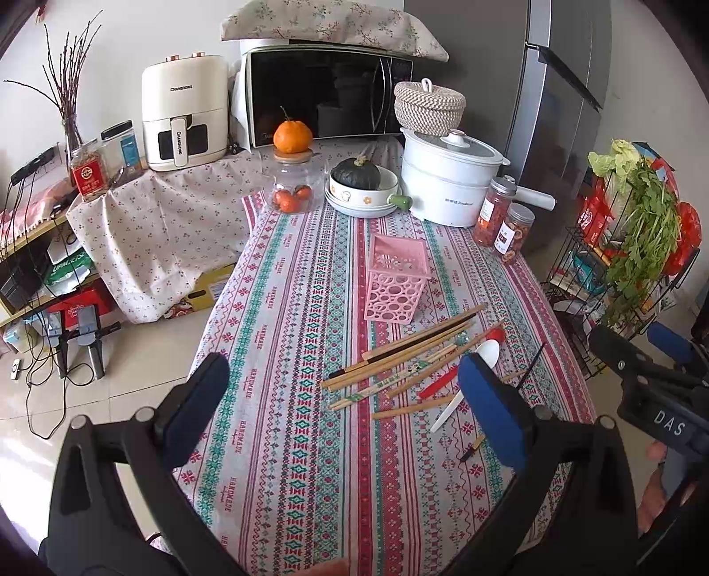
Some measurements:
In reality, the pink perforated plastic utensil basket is 70 mm wide.
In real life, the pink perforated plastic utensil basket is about 117 mm long.
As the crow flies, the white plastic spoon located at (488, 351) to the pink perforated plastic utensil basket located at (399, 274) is 172 mm.
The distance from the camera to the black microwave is 551 mm.
